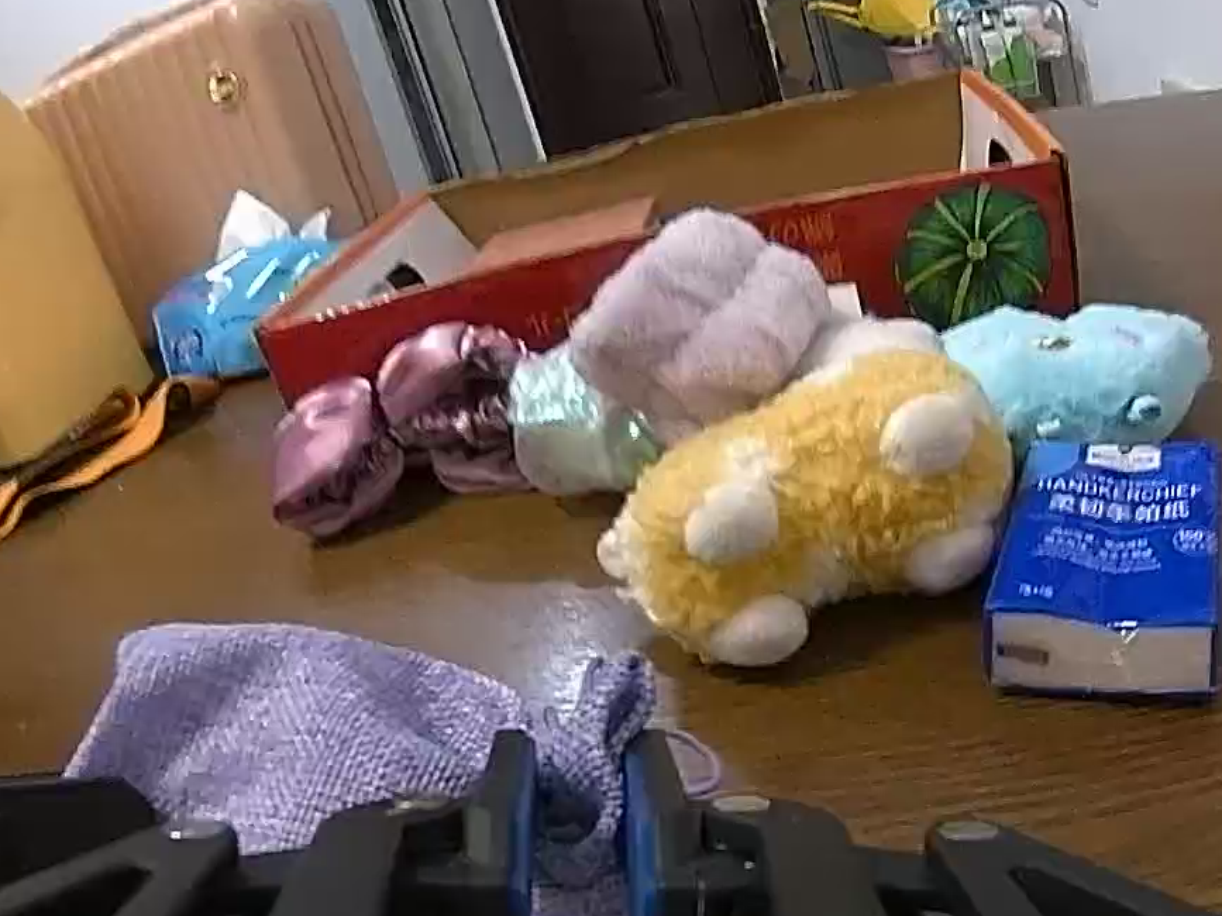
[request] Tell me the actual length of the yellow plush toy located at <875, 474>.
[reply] 97 mm
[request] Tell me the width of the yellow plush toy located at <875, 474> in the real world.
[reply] 51 mm
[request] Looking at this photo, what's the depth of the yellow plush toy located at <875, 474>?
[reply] 238 mm
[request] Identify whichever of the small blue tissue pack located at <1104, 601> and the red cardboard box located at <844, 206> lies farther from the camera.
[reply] The red cardboard box
